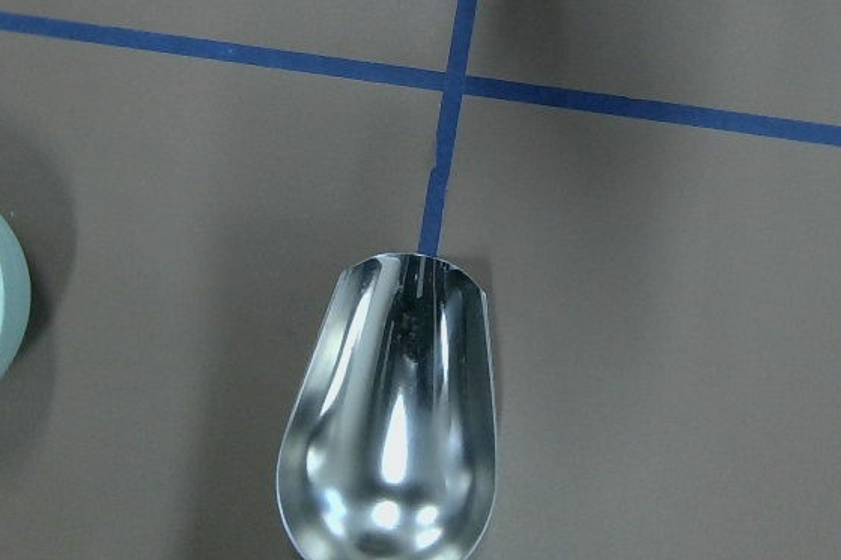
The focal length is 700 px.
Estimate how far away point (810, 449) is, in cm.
33.5
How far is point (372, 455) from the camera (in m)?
0.318
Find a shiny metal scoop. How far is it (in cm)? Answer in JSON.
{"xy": [385, 464], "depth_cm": 31.7}
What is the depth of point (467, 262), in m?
0.350
